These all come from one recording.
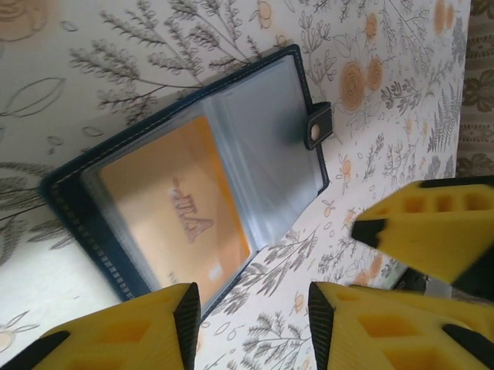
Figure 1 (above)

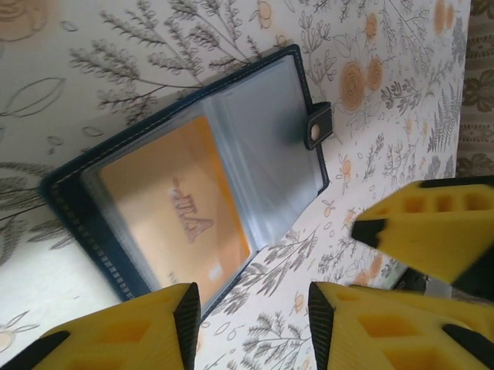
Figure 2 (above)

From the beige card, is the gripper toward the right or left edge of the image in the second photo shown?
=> right
